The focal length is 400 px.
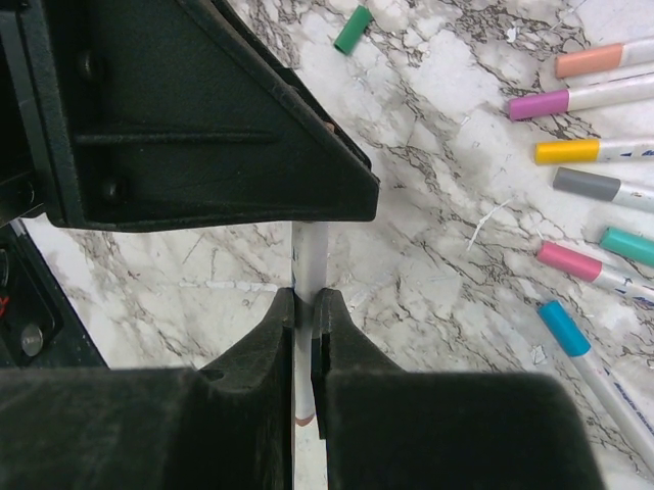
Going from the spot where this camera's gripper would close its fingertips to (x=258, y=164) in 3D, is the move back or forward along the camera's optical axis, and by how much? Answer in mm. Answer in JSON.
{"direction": "back", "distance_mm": 38}

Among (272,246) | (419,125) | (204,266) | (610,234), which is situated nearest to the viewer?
(610,234)

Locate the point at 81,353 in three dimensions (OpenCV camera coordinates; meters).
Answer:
(-0.227, 0.098, 0.365)

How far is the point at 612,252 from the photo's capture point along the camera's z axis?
218mm

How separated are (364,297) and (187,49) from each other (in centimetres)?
20.0

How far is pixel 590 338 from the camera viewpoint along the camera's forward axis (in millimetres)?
221

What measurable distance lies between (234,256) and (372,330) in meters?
0.119

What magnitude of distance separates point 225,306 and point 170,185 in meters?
0.211

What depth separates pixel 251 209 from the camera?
0.376 ft

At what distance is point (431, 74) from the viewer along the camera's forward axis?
25.9cm

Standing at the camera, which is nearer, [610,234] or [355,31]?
[610,234]

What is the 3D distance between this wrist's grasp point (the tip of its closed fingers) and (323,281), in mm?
11

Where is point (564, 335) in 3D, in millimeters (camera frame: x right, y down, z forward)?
(129, 48, 218)

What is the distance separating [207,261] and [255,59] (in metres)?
0.240

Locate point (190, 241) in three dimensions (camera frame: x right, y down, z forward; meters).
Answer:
(-0.111, -0.004, 0.324)

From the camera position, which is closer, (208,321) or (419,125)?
(419,125)

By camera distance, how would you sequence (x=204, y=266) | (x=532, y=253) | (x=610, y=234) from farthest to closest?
(x=204, y=266) > (x=532, y=253) > (x=610, y=234)

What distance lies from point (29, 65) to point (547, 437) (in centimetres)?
10.9

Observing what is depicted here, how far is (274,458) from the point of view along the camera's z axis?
2.60 inches

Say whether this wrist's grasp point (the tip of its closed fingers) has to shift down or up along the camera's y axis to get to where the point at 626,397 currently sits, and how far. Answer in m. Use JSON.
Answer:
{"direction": "down", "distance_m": 0.062}

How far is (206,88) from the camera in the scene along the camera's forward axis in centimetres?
10.1

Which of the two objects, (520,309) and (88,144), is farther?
(520,309)

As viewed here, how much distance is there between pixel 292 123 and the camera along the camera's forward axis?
0.107 meters

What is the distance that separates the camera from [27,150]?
104mm

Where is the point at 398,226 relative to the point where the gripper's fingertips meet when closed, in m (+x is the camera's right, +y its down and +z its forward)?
(0.052, -0.032, 0.114)

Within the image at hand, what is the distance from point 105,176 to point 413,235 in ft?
0.630

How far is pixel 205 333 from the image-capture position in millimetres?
315
